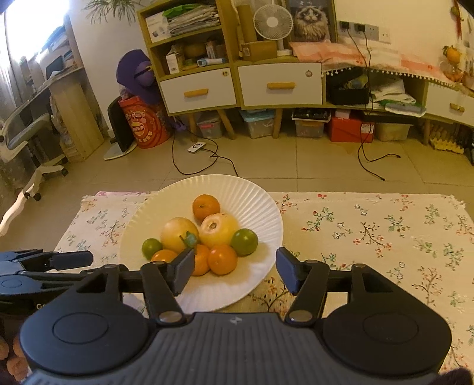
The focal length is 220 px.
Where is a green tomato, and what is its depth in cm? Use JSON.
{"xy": [244, 242], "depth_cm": 23.6}
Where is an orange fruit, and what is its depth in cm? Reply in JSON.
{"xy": [222, 257], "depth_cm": 22.4}
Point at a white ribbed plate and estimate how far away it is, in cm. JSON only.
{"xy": [240, 198], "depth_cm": 30.3}
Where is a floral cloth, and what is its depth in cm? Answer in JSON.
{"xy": [417, 240], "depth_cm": 22.3}
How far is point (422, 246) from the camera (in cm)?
21.4
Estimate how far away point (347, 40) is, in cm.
78.4
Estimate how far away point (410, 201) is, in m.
0.27
